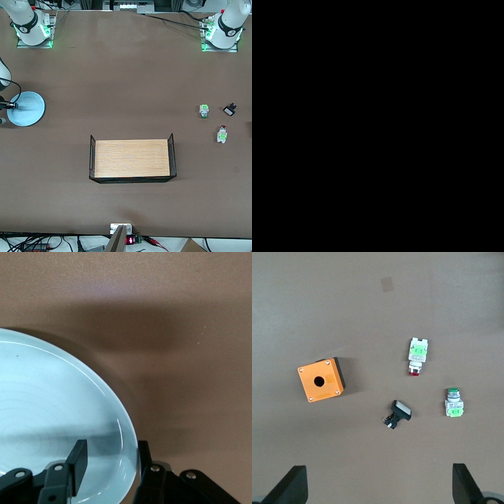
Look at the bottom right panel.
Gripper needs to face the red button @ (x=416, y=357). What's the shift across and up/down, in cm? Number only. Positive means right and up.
5.2, 7.2
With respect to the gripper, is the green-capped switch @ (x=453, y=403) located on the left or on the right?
right
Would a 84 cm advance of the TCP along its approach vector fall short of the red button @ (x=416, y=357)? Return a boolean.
False
